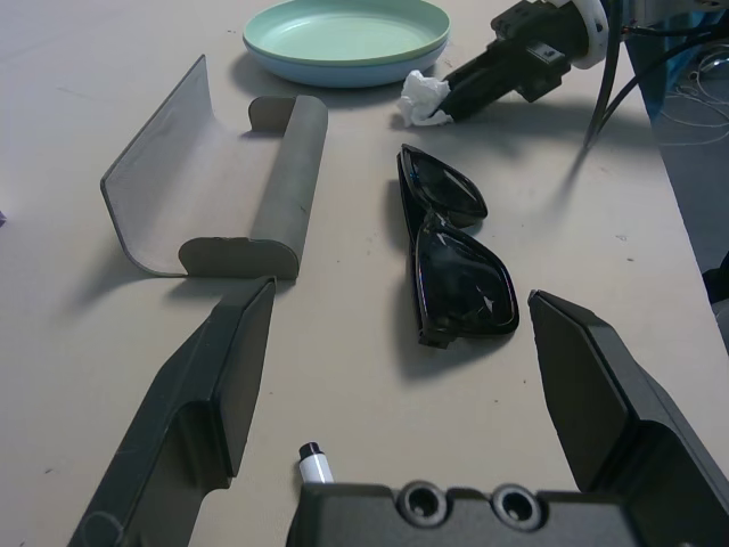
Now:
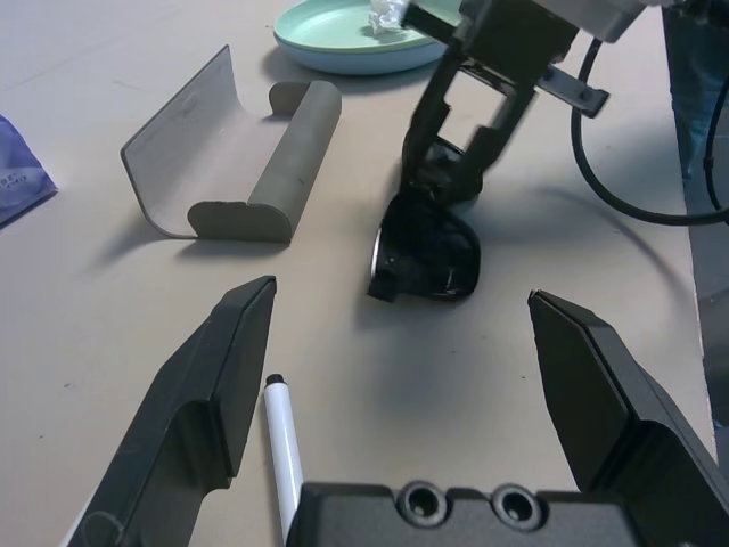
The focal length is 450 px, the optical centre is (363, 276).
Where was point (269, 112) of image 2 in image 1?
[248, 128]
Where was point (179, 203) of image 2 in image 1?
[161, 236]
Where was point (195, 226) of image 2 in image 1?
[186, 263]
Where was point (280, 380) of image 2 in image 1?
[316, 449]
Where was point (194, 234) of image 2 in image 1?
[183, 271]
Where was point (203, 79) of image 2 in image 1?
[181, 94]
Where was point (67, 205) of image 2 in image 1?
[24, 239]
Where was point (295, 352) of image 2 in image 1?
[322, 410]
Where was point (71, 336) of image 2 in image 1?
[48, 405]
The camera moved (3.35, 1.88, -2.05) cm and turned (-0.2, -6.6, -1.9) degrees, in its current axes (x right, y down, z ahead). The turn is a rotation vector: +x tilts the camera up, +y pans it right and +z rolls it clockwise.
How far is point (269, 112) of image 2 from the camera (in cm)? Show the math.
Match in image 1: (248, 128)
Lens distortion: small
Without the rotation = (248, 128) rotated by (0.2, 6.6, 1.9) degrees = (307, 127)
Disparity in x = 307 - 269 = 38 px
Pixels from centre = 307 - 363 = -56 px
Depth = (focal length * move right - pixels from centre * move ahead) / disparity = (450 * 3.35 - (-56) * (-2.05)) / 38 = (1507.5 - 114.8) / 38 = 1392.7 / 38 = 36.6 cm
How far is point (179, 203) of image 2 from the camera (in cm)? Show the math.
Match in image 1: (161, 236)
Lens distortion: small
Without the rotation = (161, 236) rotated by (0.2, 6.6, 1.9) degrees = (222, 231)
Disparity in x = 222 - 179 = 43 px
Pixels from centre = 222 - 363 = -141 px
Depth = (focal length * move right - pixels from centre * move ahead) / disparity = (450 * 3.35 - (-141) * (-2.05)) / 43 = (1507.5 - 289.05) / 43 = 1218.45 / 43 = 28.3 cm
